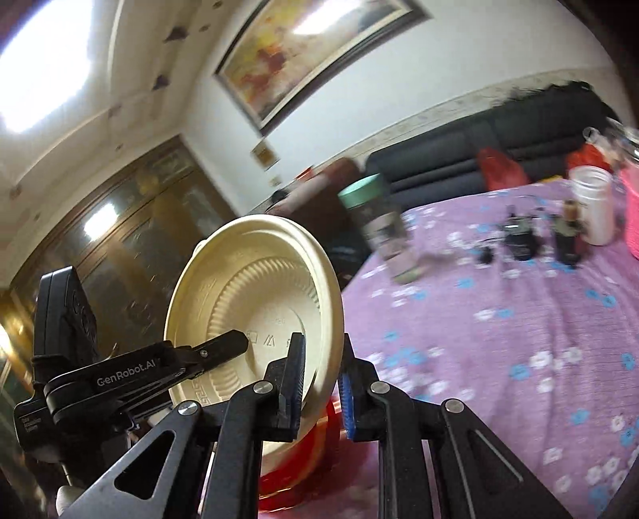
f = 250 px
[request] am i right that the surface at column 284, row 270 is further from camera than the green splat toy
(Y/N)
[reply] I can't tell, because I don't see any green splat toy.
